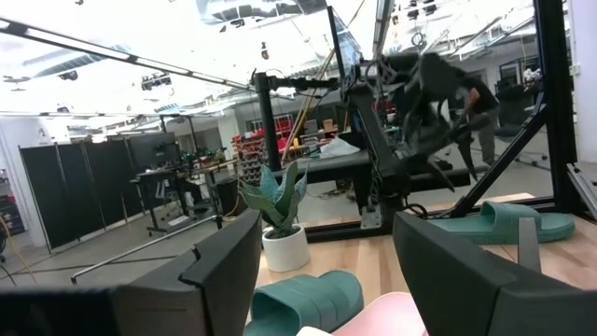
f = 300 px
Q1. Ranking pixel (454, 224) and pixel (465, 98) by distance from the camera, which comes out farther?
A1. I think pixel (454, 224).

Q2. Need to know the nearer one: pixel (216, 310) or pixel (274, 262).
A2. The nearer one is pixel (216, 310).

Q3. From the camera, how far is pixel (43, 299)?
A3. It's roughly 35 millimetres from the lens.

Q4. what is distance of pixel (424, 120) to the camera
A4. Pixel (424, 120) sits about 523 millimetres away.

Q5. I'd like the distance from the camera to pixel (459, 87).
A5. Somewhere near 479 millimetres.

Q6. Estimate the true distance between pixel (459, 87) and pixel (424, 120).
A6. 75 millimetres

